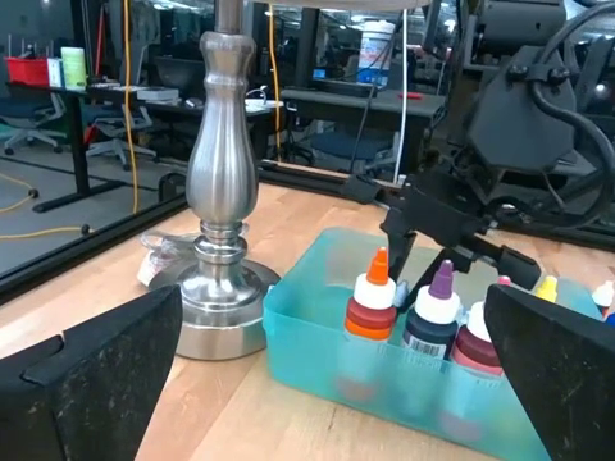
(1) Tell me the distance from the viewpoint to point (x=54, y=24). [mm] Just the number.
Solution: 3414
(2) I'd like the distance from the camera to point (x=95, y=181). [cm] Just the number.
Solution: 297.1
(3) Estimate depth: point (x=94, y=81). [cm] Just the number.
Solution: 227.7
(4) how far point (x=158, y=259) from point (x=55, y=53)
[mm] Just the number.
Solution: 2504
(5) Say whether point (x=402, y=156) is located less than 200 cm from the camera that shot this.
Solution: yep
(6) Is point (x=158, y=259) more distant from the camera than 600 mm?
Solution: nope
